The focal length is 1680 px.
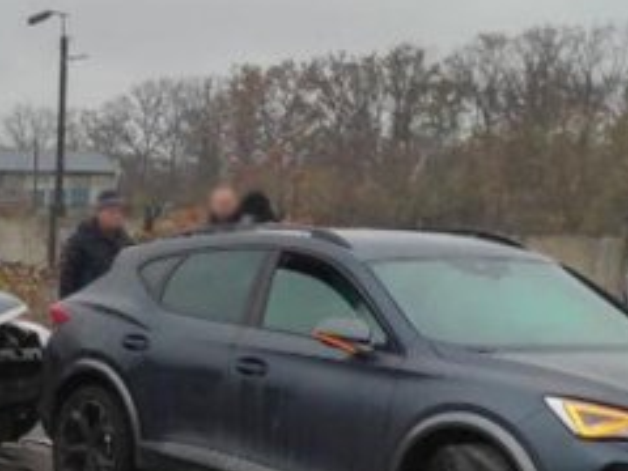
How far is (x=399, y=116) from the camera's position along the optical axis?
58229mm

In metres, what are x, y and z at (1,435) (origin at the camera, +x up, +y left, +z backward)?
(-1.16, 1.80, -9.58)

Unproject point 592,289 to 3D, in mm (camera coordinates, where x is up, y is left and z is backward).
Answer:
(-259, -1329, -8272)

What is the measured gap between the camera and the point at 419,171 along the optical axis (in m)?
44.4

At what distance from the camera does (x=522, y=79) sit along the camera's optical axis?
62.5 metres

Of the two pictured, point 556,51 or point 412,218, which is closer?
point 412,218

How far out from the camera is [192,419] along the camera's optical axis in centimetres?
804

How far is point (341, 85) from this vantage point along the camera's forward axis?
204ft

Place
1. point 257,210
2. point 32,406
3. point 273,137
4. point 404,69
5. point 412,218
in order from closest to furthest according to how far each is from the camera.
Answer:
point 32,406 → point 257,210 → point 412,218 → point 273,137 → point 404,69

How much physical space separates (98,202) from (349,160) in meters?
33.5

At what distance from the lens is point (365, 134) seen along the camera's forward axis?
2038 inches

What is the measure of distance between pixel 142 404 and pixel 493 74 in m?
56.4

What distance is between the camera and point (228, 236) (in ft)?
27.8

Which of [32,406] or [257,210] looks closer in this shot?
[32,406]

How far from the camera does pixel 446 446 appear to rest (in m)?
6.90

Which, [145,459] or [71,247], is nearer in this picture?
[145,459]

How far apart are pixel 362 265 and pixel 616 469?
1.71m

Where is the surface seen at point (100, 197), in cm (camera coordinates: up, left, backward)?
(27, 150, -1179)

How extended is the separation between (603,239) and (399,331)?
22.7 metres

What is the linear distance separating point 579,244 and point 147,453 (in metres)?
21.8

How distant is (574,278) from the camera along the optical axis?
834cm

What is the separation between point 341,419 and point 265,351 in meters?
0.63

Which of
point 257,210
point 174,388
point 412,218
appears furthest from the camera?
point 412,218
